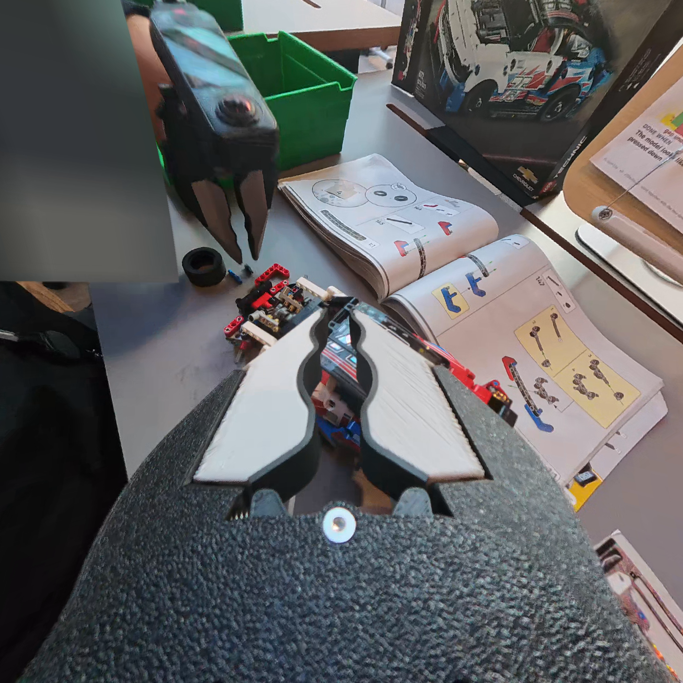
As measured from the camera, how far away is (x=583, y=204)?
35.7 centimetres

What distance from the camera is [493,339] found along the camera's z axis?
0.31 meters

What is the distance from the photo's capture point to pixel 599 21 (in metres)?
0.33

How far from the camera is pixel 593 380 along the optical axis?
30.6 centimetres

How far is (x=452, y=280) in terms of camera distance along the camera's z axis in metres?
0.32

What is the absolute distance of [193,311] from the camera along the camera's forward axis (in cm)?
31.5

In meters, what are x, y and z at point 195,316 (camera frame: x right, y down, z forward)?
(-0.159, -0.027, 0.312)

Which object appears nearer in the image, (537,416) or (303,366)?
(303,366)

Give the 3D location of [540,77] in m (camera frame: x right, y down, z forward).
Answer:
(0.282, -0.374, 0.406)

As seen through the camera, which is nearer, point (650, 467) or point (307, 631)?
point (307, 631)

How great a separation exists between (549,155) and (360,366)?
0.52 m

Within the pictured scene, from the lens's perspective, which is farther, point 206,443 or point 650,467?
point 650,467

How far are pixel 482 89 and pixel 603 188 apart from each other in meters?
0.29

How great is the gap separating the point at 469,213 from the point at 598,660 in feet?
1.35

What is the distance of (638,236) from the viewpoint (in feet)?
1.03

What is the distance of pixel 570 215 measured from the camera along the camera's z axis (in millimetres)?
454

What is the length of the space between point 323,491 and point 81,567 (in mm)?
202

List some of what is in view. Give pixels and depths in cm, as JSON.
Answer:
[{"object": "half-built car model", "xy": [281, 306], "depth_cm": 28.7}]
